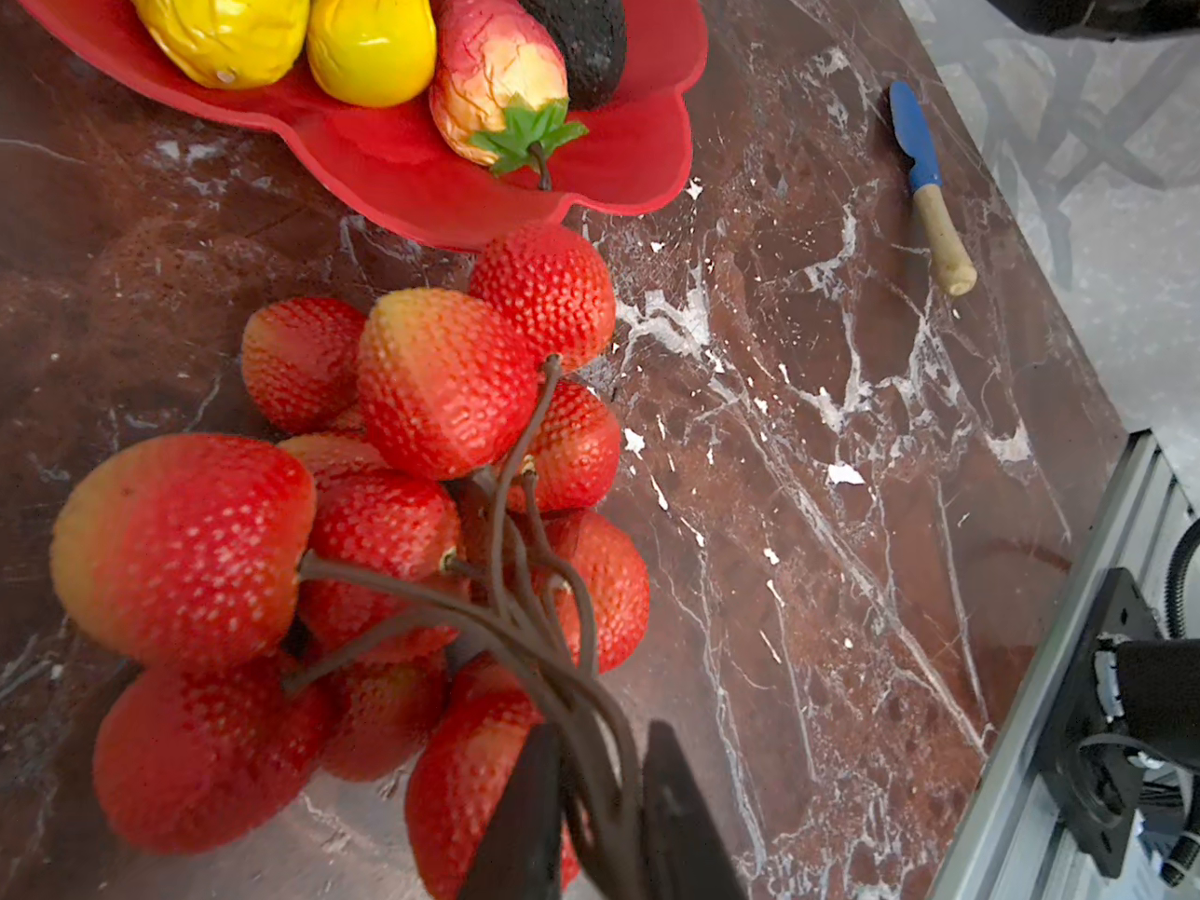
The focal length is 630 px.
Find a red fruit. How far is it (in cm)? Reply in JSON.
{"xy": [539, 279], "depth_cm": 14.4}
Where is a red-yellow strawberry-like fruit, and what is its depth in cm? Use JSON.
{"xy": [185, 525], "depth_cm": 10.4}
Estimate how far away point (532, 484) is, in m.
0.147
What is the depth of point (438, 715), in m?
0.151
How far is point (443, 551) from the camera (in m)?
0.133
